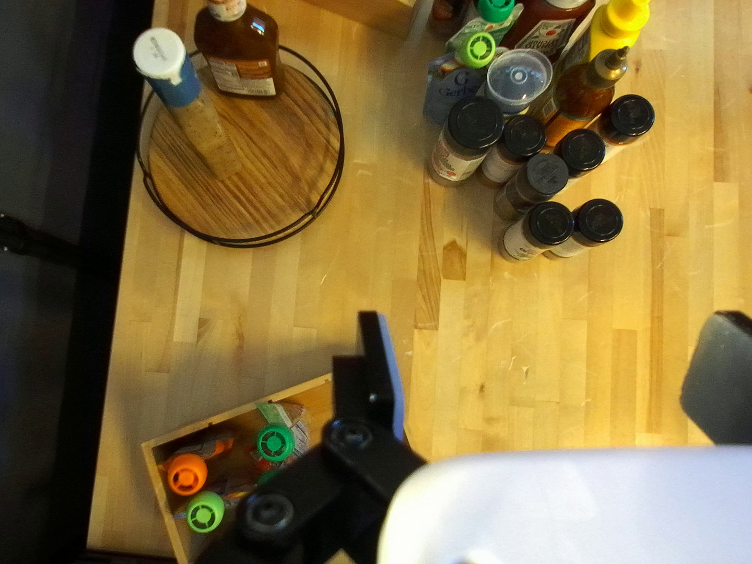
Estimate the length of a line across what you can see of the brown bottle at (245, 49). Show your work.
True span ≈ 8.0 cm
Opposite edges: (199, 49), (278, 49)
Span in the image = 278 − 199 = 79 px
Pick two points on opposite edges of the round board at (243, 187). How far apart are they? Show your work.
True span ≈ 17.8 cm
Opposite edges: (240, 98), (246, 245)
Span in the image = √((246 − 240)² + (245 − 98)²) = 147 px
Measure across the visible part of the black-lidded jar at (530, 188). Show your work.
True span ≈ 3.9 cm
Opposite edges: (517, 172), (541, 201)
Span in the image = √((541 − 517)² + (201 − 172)²) = 38 px
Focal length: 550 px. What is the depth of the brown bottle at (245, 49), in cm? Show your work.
Distance from the camera = focal length × true span ÷ span in the image = 550 × 8.0 ÷ 79 = 55.7 cm
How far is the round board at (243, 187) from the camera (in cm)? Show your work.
Distance from the camera = focal length × true span ÷ span in the image = 550 × 17.8 ÷ 147 = 66.6 cm
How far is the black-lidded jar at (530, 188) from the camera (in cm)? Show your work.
Distance from the camera = focal length × true span ÷ span in the image = 550 × 3.9 ÷ 38 = 56.4 cm
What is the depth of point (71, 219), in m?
0.857
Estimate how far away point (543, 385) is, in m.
0.626
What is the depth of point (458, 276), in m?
0.645
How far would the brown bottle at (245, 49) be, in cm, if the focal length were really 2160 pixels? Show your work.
Distance from the camera = focal length × true span ÷ span in the image = 2160 × 8.0 ÷ 79 = 218.7 cm
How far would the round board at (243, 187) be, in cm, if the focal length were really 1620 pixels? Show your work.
Distance from the camera = focal length × true span ÷ span in the image = 1620 × 17.8 ÷ 147 = 196.2 cm
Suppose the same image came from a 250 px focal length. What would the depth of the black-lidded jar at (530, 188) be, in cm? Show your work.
Distance from the camera = focal length × true span ÷ span in the image = 250 × 3.9 ÷ 38 = 25.7 cm
